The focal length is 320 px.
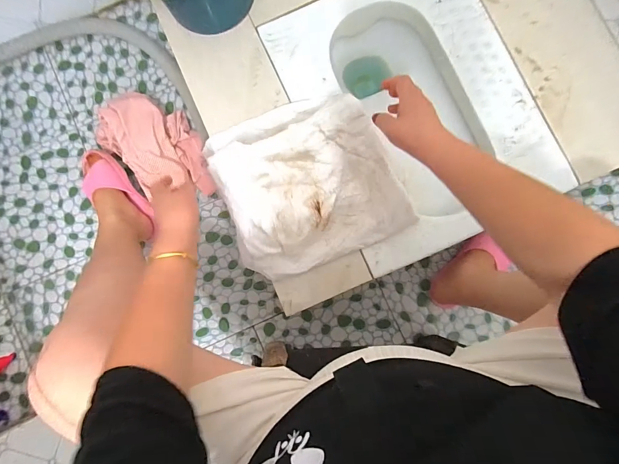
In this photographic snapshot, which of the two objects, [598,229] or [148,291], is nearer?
[598,229]

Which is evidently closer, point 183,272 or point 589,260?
point 589,260

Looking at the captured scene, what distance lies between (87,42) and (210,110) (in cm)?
43.0

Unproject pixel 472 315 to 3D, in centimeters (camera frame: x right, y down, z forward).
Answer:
(37.3, 19.1, 75.4)

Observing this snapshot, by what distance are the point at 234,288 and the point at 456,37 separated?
0.72 metres

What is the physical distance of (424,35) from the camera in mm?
688

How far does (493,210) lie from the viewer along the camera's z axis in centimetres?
33.7

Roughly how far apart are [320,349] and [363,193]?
1.259 ft

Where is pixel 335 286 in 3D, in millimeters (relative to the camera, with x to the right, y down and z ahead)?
(50, 108, 644)

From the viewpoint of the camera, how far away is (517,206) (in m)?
0.32

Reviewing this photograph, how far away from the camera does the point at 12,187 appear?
762mm

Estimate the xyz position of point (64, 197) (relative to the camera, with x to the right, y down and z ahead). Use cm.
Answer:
(-59.0, -8.3, 76.2)

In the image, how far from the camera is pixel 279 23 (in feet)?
2.18

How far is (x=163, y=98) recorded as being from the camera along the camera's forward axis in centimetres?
77.9

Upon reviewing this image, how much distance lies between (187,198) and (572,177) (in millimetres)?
702

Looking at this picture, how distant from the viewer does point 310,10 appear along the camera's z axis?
26.10 inches

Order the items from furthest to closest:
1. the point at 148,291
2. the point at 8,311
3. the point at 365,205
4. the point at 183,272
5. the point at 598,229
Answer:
1. the point at 8,311
2. the point at 365,205
3. the point at 183,272
4. the point at 148,291
5. the point at 598,229

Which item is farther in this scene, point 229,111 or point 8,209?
point 8,209

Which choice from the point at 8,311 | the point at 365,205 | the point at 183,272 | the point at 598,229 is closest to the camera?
the point at 598,229

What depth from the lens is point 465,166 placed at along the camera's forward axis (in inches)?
14.06

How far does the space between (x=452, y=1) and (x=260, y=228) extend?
61.3 cm

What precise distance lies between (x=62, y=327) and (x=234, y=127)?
1.476ft

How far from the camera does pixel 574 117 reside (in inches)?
25.67
